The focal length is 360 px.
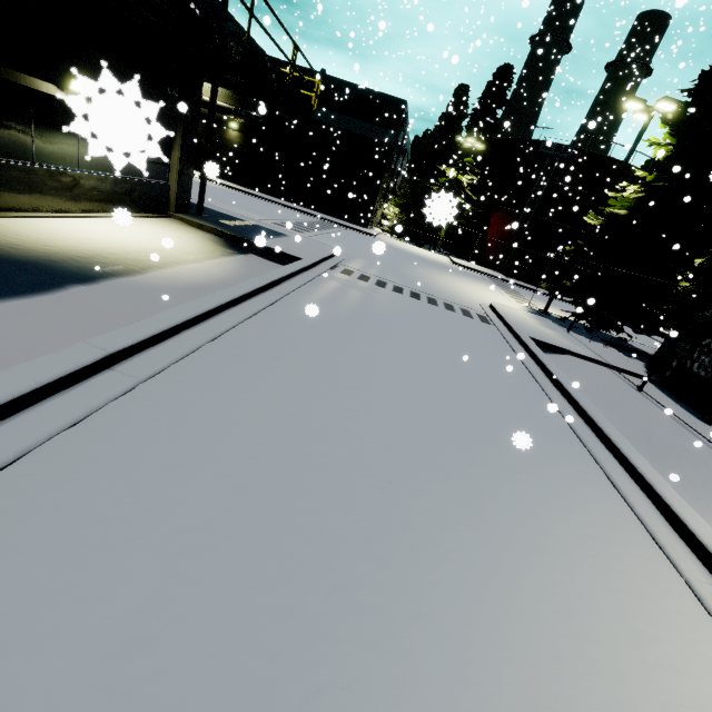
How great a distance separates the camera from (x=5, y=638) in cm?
193

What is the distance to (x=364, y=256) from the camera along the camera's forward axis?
19250 mm

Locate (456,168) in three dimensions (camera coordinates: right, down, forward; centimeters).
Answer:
(995, -1853, 3519)

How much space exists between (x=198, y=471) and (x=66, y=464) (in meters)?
1.02

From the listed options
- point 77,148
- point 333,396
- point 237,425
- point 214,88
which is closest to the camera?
point 237,425

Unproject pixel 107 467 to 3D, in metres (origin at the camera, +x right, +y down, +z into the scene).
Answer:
(-2.12, 0.95, 3.03)

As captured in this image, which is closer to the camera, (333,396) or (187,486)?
(187,486)

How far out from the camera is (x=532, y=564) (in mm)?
3498

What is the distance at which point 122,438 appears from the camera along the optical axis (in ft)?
11.0

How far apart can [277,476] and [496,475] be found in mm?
2889

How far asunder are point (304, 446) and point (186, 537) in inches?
60.7

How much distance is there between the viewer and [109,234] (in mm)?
8633

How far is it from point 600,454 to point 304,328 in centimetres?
575

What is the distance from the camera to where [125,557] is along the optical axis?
245cm

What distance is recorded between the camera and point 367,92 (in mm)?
30766

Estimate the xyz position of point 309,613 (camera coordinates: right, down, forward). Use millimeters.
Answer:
(-323, 1803, 2492)

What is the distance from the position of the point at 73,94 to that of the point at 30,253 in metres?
4.67

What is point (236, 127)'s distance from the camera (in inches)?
1319

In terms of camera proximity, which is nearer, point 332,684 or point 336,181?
point 332,684

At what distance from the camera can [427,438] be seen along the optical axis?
4.93 meters

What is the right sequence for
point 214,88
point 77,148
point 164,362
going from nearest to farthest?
point 164,362
point 77,148
point 214,88

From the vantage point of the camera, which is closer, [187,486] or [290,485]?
[187,486]

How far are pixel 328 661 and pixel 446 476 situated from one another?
2.46 m
